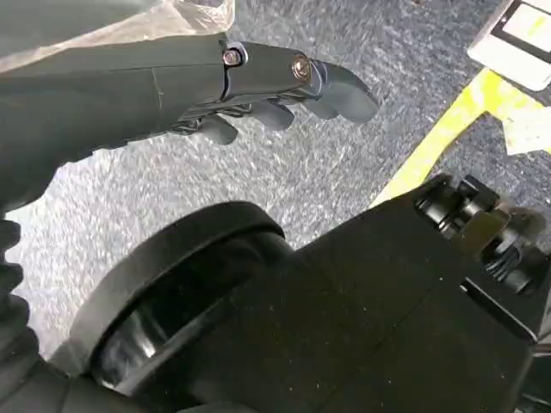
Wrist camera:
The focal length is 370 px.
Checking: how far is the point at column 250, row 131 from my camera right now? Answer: The camera is 76.7 centimetres from the point at column 250, row 131.
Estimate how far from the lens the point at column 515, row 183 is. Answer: Depth: 52.6 centimetres.
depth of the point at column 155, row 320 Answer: The camera is 13.5 centimetres from the point at column 155, row 320.
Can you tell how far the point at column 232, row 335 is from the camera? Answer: Around 12.5 centimetres.
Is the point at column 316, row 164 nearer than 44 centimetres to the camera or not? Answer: no
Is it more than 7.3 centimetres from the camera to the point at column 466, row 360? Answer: yes
